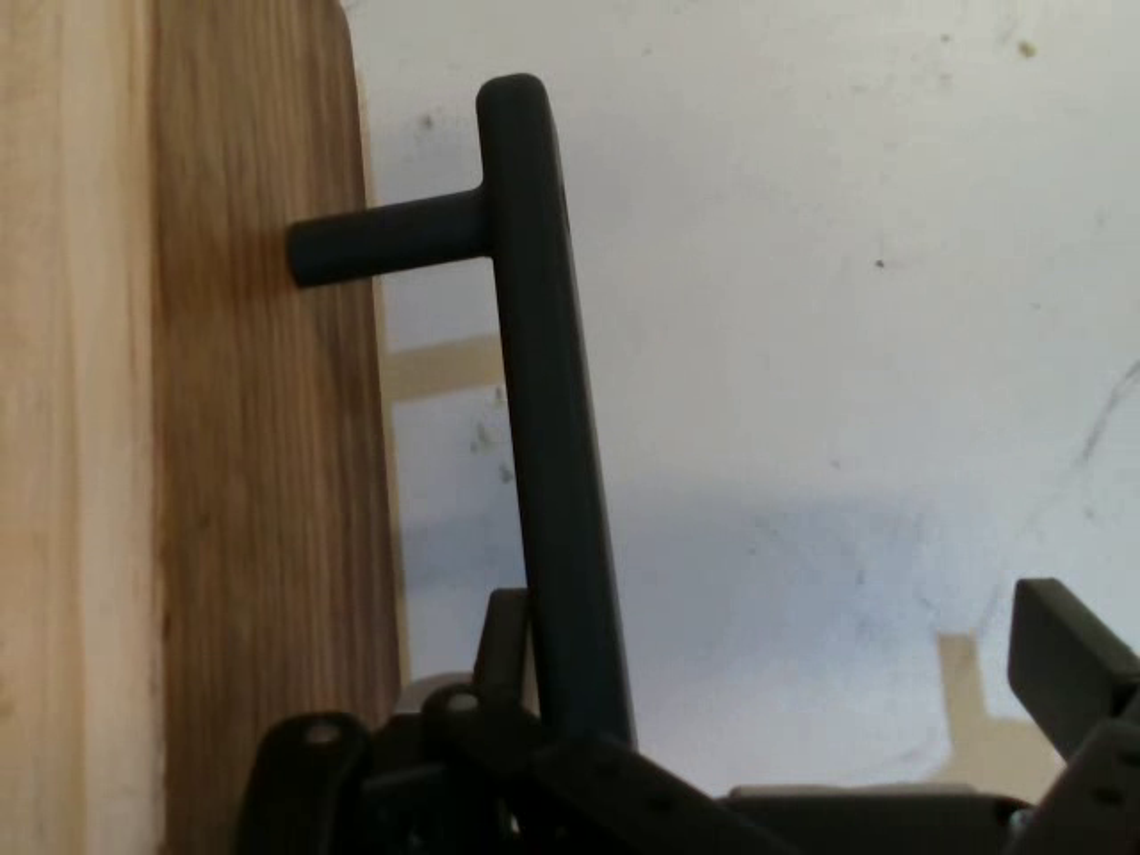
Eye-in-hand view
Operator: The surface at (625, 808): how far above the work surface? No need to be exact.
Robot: around 14 cm
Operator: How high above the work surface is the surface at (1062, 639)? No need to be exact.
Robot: around 9 cm
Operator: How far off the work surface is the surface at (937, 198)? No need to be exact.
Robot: around 0 cm
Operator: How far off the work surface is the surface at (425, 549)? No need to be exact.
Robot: around 0 cm
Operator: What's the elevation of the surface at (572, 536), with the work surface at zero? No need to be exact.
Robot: around 8 cm
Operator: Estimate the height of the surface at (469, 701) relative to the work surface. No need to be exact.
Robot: around 12 cm
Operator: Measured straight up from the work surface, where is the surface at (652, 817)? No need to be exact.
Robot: around 14 cm
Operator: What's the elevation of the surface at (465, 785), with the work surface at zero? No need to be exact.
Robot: around 12 cm
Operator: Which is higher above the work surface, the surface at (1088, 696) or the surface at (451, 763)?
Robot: the surface at (451, 763)
